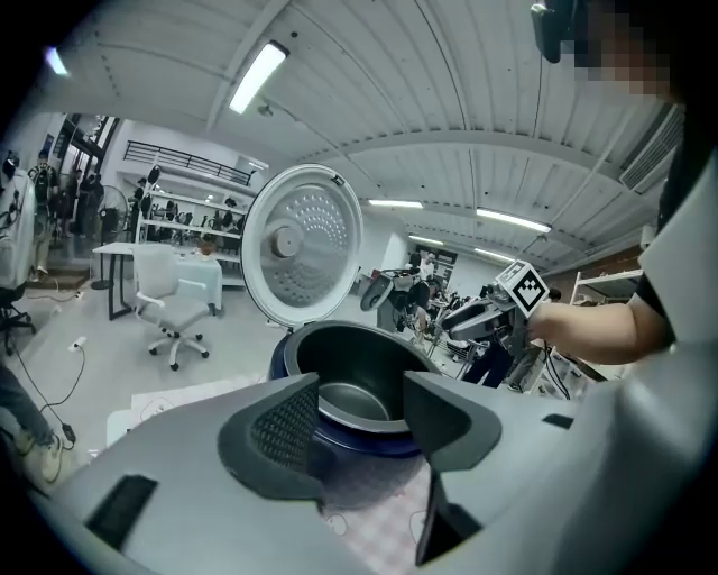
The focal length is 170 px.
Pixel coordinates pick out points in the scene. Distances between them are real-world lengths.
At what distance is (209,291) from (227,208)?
147.9 centimetres

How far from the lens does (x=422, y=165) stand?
7.424ft

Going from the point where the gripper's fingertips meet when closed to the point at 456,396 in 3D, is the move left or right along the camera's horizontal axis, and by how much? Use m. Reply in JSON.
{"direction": "right", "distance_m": 0.031}

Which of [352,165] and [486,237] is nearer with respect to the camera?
[352,165]

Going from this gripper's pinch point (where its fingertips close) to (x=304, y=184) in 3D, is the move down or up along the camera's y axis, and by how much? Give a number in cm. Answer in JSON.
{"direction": "up", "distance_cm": 20.8}

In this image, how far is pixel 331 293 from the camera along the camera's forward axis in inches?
14.11

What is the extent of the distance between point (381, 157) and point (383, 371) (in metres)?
3.142

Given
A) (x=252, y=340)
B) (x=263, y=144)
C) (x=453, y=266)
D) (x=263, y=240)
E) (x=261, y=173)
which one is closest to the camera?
(x=263, y=240)

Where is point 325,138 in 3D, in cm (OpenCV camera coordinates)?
(-50.7, -242.0, 212.0)

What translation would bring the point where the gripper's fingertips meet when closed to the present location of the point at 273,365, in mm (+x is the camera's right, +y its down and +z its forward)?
(-110, 35, 73)

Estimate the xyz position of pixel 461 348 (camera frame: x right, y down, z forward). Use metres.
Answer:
(1.781, 0.972, 2.595)

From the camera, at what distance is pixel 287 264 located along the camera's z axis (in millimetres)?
243

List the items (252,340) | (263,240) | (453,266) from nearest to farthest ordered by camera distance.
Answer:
(263,240) → (252,340) → (453,266)

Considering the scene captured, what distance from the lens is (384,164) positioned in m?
2.551

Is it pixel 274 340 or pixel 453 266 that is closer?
pixel 274 340

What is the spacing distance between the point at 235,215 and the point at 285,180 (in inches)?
121.20

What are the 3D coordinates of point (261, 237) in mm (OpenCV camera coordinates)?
(-120, -69, 191)

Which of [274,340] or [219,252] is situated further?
[219,252]

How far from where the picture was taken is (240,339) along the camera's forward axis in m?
1.604

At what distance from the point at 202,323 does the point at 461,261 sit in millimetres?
5951

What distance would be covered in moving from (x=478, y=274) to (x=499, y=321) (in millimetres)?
5364

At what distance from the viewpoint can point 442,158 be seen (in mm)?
1927

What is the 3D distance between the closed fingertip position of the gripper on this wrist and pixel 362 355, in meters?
0.244

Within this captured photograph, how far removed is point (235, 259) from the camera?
2519mm

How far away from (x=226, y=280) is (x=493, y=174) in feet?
14.908

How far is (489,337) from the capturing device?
0.267 metres

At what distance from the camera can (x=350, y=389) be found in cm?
32.7
